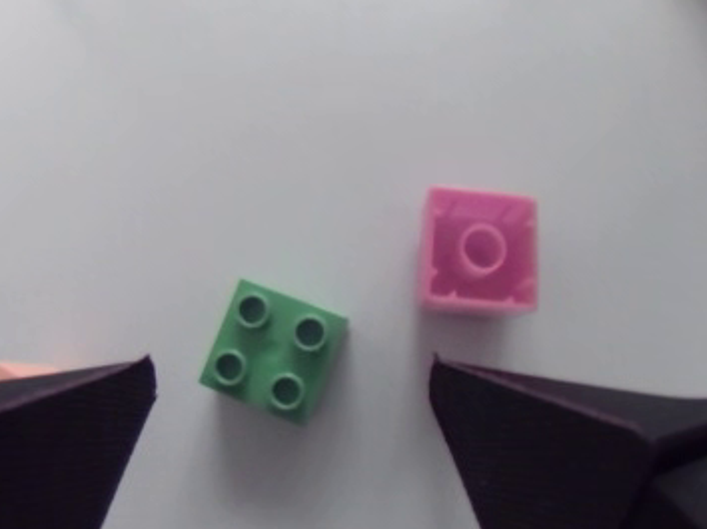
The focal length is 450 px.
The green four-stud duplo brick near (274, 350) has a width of 30 mm.
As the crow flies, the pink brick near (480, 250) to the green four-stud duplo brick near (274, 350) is 61 mm.
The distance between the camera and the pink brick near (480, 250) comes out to 116 mm.
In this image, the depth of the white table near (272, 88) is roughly 159 mm.
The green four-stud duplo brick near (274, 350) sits 116 mm from the camera.
